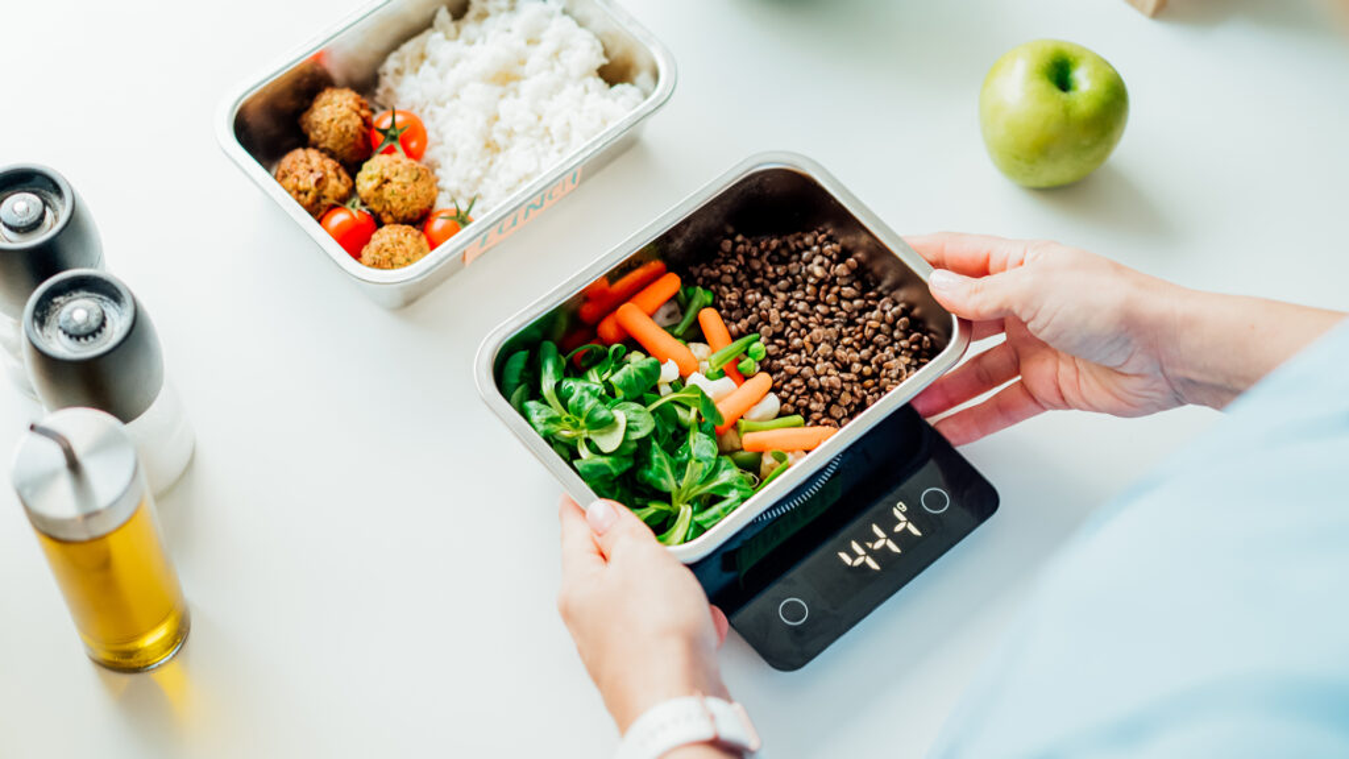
Which is closest to the camera between the baby carrot at (787, 438) and the black lid at (92, 345)? Reply in plain English.
=> I'd say the black lid.
Distance from camera to the metal food container at (697, 237): does it exceed 60 centimetres?
=> Yes.
Guess how far the green apple is from the lens. Give it in centimetres. Reply in plain English.
=> 79.4 centimetres, roughly.
How far does the camera sit from the digital kitchen scale (centimetres)? Reply in plain English.
=> 73.0 centimetres, roughly.
How far away from the viewer does point (743, 645) sit (centimetres)? Reply in plain English.
=> I'd estimate 72.2 centimetres.
What depth does the camera see point (287, 381) at (centimetres)? Reply in plain English.
=> Somewhere near 76.7 centimetres.
